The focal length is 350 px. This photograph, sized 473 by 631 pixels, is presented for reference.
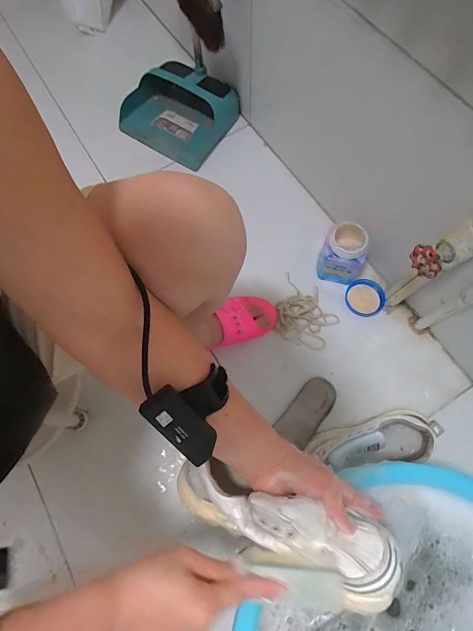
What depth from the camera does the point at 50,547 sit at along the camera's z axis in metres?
0.587

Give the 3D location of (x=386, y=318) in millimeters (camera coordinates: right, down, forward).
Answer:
(308, 5, 715)

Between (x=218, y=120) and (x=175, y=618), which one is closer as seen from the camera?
(x=175, y=618)

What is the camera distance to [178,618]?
0.295m

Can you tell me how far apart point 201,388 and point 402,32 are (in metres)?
0.459

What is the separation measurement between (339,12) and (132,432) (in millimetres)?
746

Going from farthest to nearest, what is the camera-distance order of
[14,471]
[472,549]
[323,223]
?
[323,223] → [14,471] → [472,549]

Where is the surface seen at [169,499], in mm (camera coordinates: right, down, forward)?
(-120, 332, 627)

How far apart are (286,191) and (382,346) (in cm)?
42.3

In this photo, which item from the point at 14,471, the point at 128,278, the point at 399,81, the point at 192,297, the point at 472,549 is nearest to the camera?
the point at 128,278

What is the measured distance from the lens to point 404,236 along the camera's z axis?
0.798 m

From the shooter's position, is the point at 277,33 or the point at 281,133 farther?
the point at 281,133

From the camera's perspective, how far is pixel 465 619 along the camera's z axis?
419 millimetres

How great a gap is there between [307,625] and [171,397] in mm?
363

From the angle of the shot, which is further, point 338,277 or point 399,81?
point 338,277

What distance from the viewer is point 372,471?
0.473 meters

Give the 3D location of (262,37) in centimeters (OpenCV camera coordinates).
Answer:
(4.9, -53.0, 66.3)

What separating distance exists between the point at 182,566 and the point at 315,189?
819 millimetres

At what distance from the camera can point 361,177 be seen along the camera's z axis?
2.530ft

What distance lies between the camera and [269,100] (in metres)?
0.767

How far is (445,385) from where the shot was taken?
651mm

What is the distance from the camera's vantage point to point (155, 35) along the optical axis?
96.1 cm

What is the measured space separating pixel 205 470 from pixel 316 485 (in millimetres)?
123
